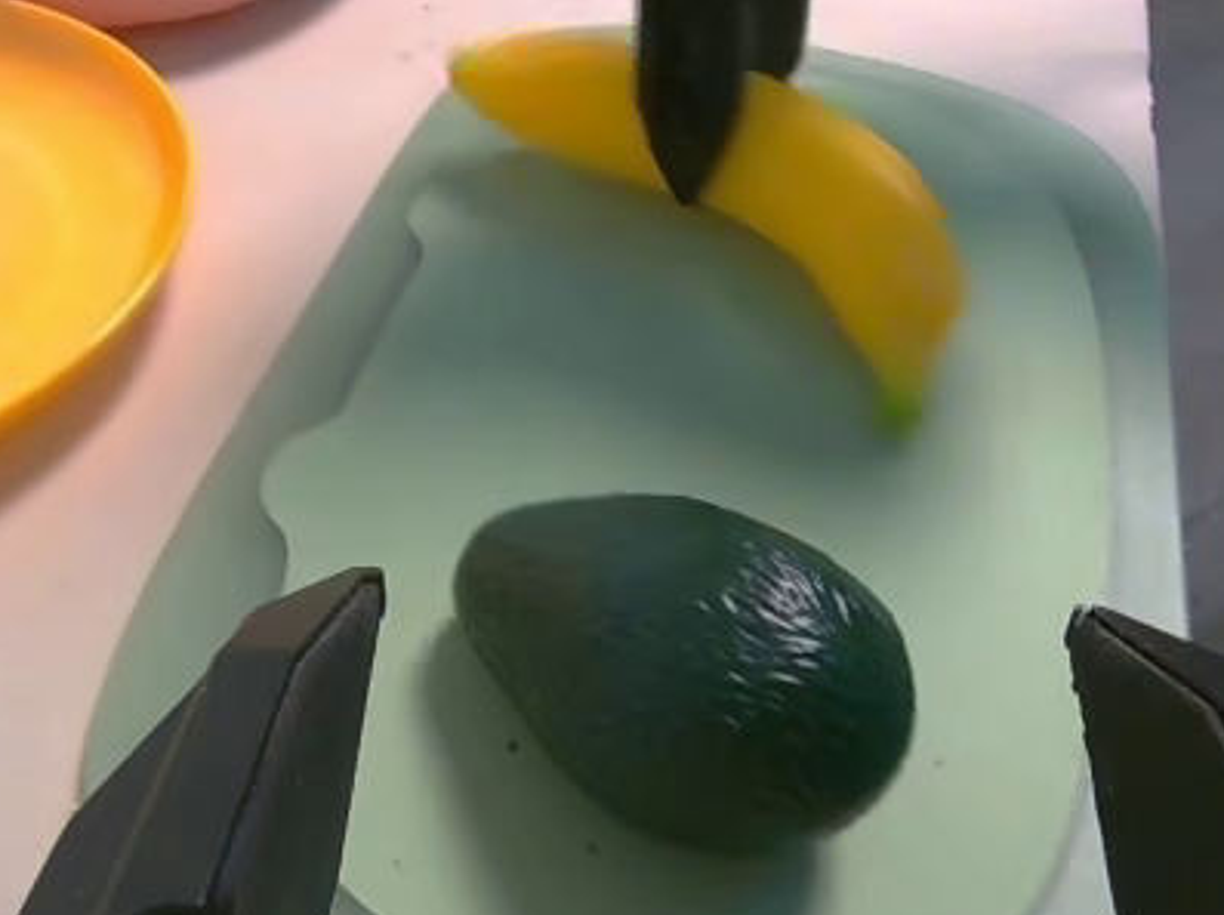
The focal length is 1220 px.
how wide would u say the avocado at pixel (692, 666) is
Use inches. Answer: The avocado at pixel (692, 666): about 2.0 inches.
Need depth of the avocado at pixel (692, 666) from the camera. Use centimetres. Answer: Depth: 17.7 centimetres.
